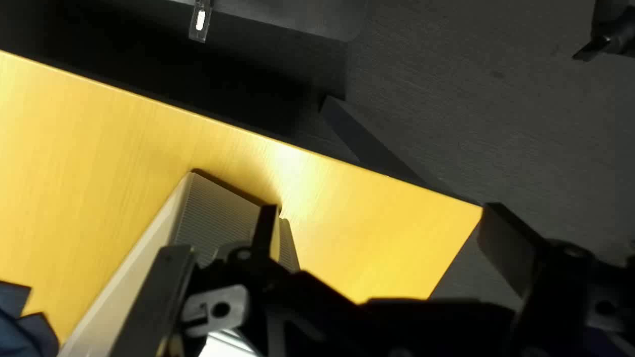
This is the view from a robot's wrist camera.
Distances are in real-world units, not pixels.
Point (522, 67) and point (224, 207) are 125.7 cm apart.
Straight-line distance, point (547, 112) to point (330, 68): 85.9 cm.
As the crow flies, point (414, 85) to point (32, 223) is 111.2 cm.
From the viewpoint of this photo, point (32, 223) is 48.3 cm away.
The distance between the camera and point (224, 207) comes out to 48.1 cm.
